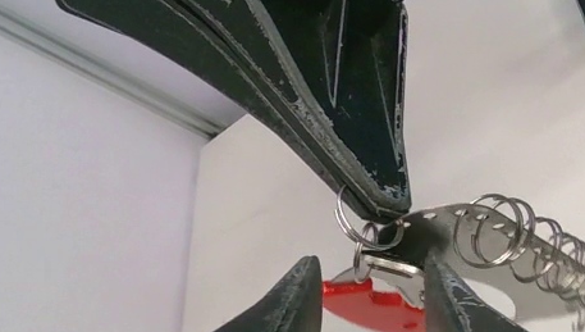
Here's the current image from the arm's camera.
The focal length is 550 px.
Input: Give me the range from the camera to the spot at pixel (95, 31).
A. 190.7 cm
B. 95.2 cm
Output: B
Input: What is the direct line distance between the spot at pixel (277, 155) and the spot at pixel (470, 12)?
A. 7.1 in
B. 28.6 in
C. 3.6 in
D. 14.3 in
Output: D
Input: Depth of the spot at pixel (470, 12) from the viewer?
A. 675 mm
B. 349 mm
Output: A
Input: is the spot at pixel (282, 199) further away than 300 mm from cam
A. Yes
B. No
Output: A
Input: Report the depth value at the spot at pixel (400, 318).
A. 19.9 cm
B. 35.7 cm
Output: A
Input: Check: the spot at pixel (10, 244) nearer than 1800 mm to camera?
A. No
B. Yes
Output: B
